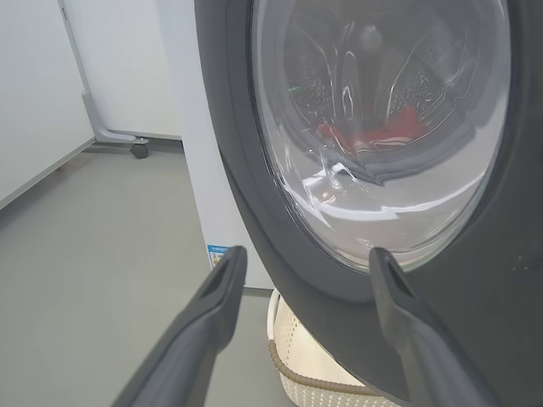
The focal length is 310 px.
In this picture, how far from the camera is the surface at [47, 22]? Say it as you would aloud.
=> Thirty-five inches
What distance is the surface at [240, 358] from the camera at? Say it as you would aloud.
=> Twenty-one inches
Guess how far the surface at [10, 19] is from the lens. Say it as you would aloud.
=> Thirty-one inches
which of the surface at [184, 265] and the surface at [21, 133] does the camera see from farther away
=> The surface at [21, 133]
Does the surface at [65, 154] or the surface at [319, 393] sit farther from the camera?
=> The surface at [65, 154]
